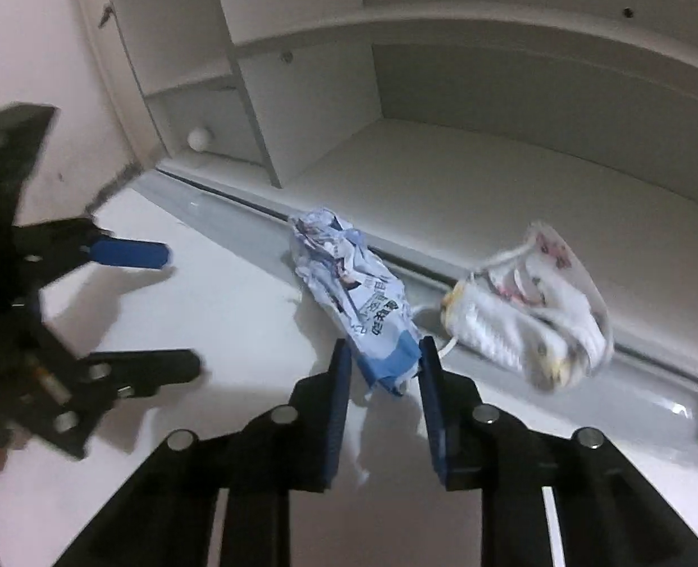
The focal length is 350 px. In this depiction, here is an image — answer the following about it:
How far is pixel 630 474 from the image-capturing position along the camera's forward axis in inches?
1.80

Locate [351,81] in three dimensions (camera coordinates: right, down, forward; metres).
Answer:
(-0.001, -0.188, 0.284)

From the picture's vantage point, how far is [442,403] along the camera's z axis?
8.5 cm

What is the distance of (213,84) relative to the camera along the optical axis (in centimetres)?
25.2

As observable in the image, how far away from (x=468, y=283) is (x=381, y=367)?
5.7cm

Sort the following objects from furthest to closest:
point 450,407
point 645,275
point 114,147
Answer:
point 114,147 → point 645,275 → point 450,407

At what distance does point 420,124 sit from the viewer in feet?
1.01

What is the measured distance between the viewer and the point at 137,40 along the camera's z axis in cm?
28.9

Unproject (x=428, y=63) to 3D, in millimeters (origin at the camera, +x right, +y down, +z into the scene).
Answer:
(68, -199, 261)

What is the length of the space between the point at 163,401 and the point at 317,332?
9.6cm

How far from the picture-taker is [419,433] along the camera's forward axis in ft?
0.43

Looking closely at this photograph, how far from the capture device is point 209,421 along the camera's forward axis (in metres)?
0.15

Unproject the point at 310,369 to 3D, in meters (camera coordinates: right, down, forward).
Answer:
(-0.018, 0.041, 0.160)

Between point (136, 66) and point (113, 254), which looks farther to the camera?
point (136, 66)

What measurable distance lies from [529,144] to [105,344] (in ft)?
1.23

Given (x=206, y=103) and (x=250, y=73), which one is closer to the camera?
(x=250, y=73)

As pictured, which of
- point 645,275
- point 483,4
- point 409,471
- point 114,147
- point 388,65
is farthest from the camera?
point 114,147

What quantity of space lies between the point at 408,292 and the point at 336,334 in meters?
0.04

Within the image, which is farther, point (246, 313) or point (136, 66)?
point (136, 66)

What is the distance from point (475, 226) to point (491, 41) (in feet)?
0.38

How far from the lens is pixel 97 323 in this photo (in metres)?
0.22

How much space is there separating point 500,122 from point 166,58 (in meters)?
0.41

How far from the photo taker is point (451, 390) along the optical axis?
0.294 ft
